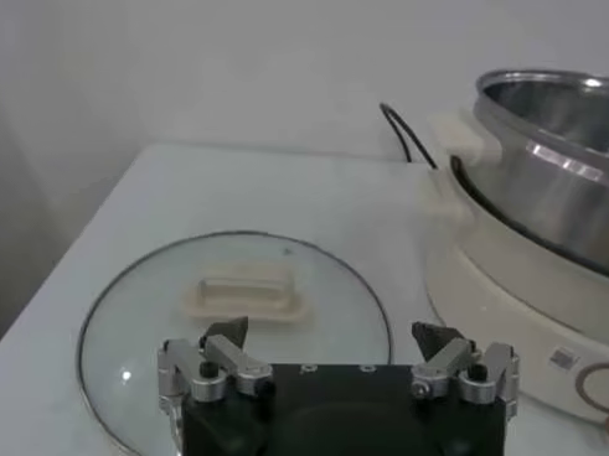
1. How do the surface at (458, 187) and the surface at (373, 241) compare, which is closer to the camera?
surface at (458, 187)
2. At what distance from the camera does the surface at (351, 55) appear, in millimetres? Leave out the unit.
607
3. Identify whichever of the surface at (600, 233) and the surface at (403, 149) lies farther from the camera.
surface at (403, 149)
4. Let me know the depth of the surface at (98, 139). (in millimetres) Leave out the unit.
672
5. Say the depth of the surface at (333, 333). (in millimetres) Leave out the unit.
387
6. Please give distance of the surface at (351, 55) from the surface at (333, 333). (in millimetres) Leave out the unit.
422
